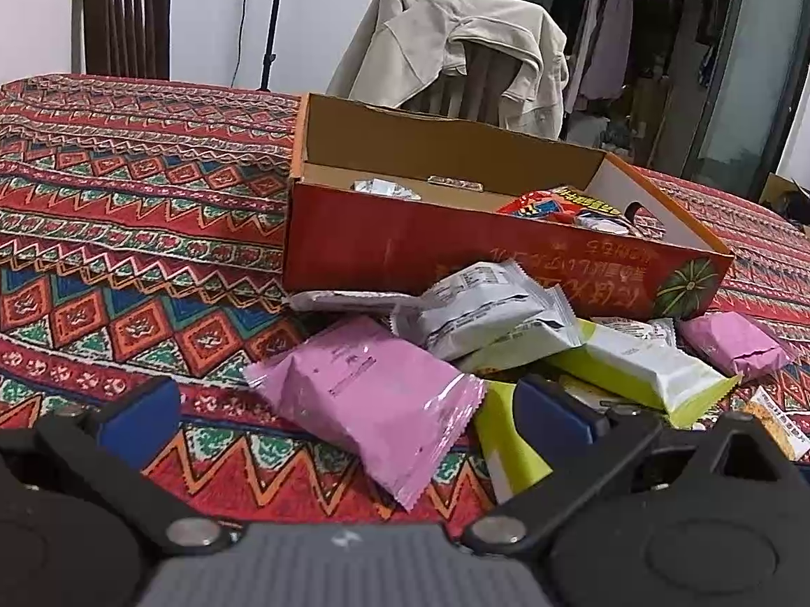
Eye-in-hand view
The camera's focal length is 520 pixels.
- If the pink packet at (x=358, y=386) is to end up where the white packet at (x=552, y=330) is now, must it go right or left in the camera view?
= right
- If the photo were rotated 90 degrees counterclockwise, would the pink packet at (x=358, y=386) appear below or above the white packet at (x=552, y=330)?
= below
